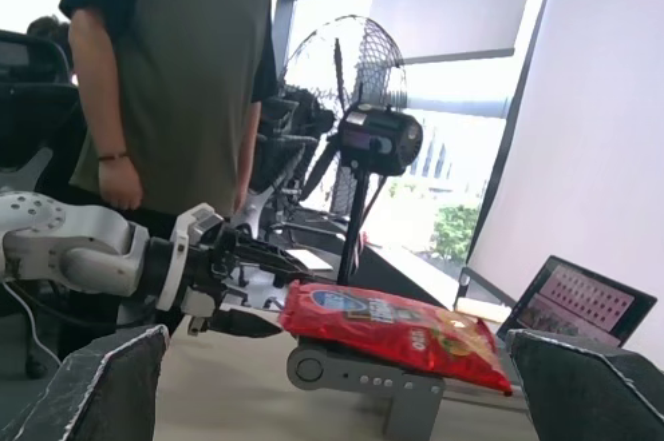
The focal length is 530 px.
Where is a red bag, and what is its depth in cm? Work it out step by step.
Pixel: (419, 337)
Edge pixels: (286, 300), (496, 358)
Span in pixels = √((496 − 286)² + (358 − 300)²) = 218 px
Actual span ≈ 19.2 cm
Depth = focal length × actual span / span in pixels = 530 × 19.2 / 218 = 46.7 cm
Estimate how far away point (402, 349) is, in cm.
44.1
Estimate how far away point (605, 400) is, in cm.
7.5
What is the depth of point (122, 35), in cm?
94.1
